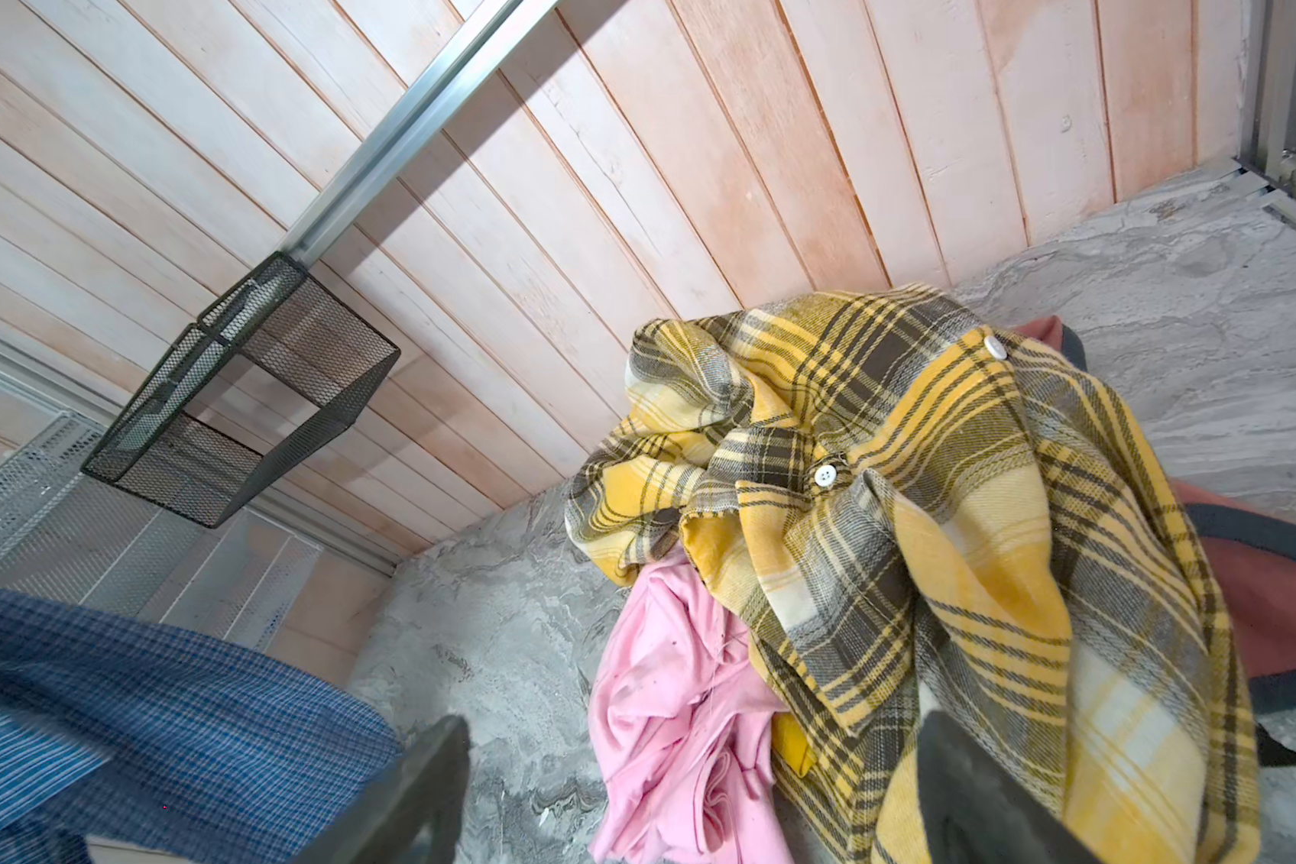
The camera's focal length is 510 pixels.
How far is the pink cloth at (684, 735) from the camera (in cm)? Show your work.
Physical size ~ 11.4 cm
Opposite edges: (593, 744), (769, 727)
Size in pixels = sqrt((769 - 593)**2 + (744 - 727)**2) = 177 px
Distance from the camera = focal length * physical size / size in pixels = 510 * 11.4 / 177 = 32.8 cm
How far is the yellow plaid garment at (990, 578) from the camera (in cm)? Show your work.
Physical size ~ 18.6 cm
Opposite edges: (797, 719), (1155, 460)
Size in pixels = sqrt((1155 - 797)**2 + (719 - 460)**2) = 442 px
Distance from the camera = focal length * physical size / size in pixels = 510 * 18.6 / 442 = 21.5 cm
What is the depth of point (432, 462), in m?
0.745
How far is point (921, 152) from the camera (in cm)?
43.5
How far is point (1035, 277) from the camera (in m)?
0.436
